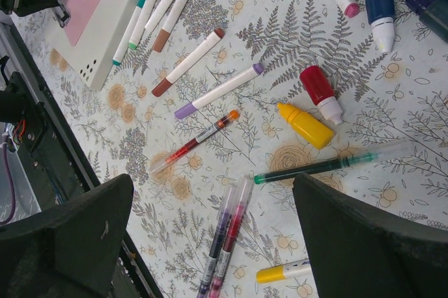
How much jaw opening does the small yellow bottle require? 0.020m
What's your best estimate of how long the small yellow bottle is? 0.061m
Say the depth of the small yellow bottle. 0.256m
